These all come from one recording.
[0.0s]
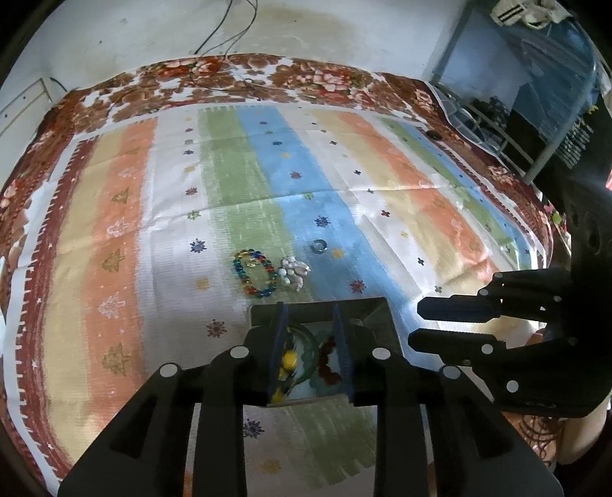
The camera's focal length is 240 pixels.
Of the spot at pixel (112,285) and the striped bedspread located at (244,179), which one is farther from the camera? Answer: The striped bedspread located at (244,179)
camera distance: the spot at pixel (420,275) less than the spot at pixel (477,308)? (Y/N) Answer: N
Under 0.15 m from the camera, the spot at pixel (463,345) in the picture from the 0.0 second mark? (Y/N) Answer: Y
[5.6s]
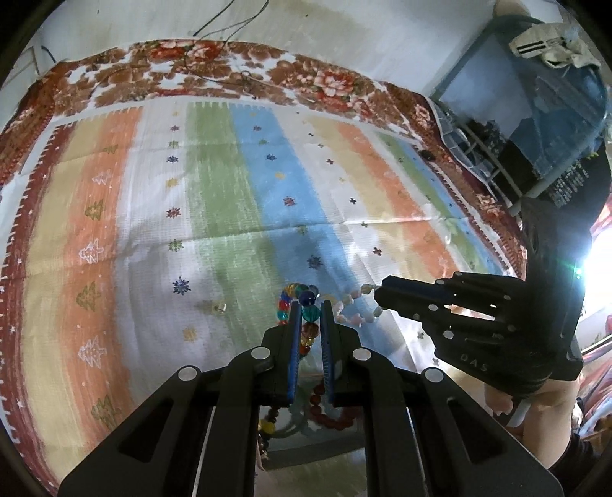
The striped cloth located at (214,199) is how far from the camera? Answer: Roughly 0.336 m
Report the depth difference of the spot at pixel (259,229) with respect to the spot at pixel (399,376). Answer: Roughly 0.275 m
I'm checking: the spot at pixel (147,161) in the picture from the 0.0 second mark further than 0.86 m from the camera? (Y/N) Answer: N
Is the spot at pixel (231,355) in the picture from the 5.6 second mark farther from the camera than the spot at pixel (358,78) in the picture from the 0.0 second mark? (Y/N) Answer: N
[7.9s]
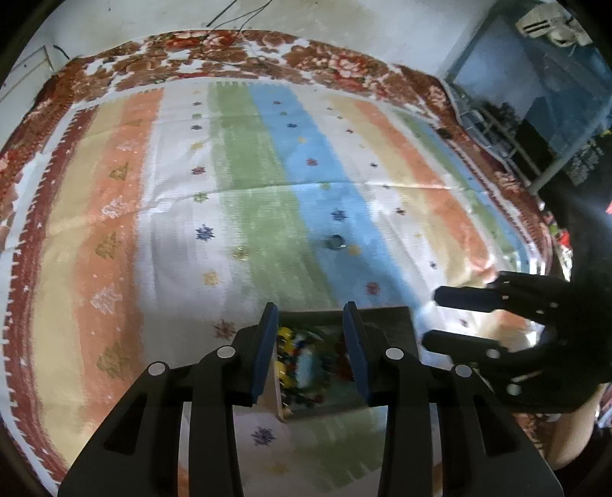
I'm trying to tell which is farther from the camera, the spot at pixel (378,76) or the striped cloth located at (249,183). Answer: The spot at pixel (378,76)
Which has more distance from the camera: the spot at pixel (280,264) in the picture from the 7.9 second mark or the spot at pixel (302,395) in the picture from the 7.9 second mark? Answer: The spot at pixel (280,264) in the picture from the 7.9 second mark
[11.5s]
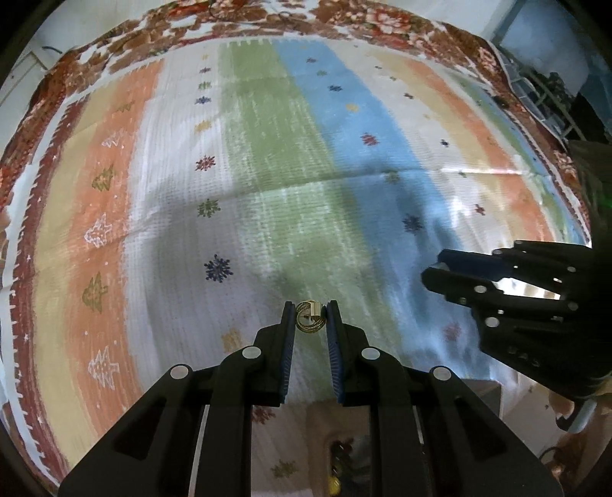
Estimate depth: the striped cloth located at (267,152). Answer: Roughly 0.227 m
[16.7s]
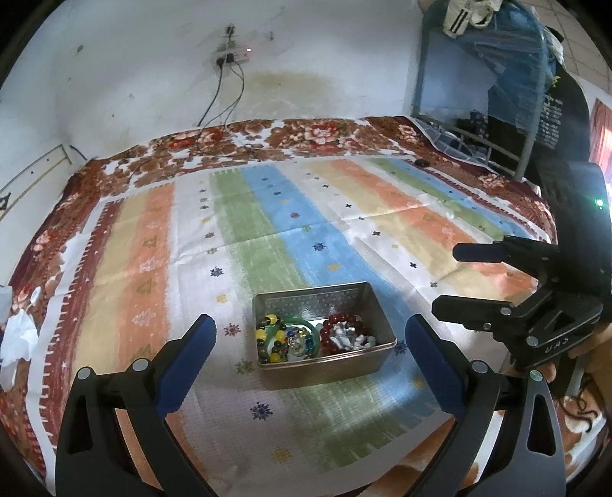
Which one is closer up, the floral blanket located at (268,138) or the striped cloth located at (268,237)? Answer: The striped cloth
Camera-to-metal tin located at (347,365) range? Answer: Roughly 0.219 m
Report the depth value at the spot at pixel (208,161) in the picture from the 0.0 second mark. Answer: Roughly 0.395 m
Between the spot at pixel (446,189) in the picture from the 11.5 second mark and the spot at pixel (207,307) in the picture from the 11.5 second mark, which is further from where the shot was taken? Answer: The spot at pixel (446,189) in the picture from the 11.5 second mark
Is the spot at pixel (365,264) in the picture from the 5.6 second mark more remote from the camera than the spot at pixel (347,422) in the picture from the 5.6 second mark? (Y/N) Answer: Y
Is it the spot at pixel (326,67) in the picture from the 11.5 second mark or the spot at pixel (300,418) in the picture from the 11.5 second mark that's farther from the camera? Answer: The spot at pixel (326,67) in the picture from the 11.5 second mark
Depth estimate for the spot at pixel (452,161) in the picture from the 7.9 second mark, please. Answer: Roughly 0.655 m
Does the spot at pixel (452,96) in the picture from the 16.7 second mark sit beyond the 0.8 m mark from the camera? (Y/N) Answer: Y
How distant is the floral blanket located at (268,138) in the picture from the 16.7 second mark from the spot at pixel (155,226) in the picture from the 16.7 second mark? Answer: Roughly 0.711 m
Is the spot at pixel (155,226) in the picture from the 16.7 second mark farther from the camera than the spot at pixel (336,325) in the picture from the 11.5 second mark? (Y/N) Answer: Y
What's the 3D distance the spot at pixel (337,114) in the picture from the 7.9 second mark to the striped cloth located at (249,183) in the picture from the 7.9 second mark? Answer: Roughly 0.363 m
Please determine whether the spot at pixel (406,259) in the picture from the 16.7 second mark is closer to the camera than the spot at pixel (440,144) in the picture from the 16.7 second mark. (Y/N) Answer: Y
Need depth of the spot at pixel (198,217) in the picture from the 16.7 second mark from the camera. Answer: Roughly 0.495 m
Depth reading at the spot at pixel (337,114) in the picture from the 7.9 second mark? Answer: Roughly 0.527 m
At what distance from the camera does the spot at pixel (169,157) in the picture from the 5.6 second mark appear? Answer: Roughly 0.337 m
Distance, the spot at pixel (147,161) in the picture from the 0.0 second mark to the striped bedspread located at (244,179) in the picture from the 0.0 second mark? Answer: Roughly 0.218 m
